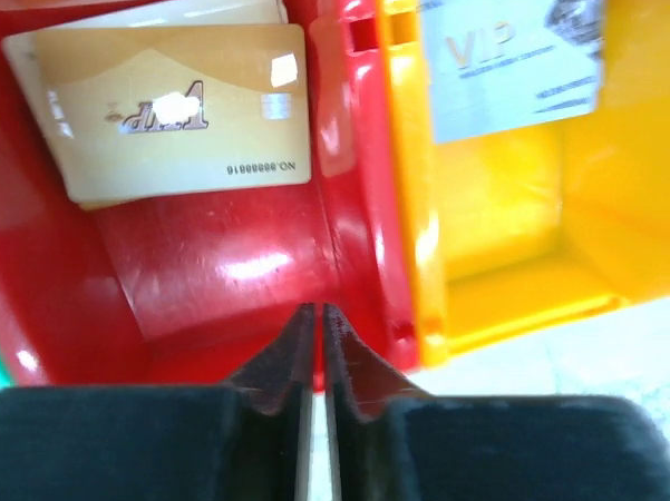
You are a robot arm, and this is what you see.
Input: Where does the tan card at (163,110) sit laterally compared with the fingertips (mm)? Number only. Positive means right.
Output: -52
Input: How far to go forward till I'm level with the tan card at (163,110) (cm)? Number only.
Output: 5.0
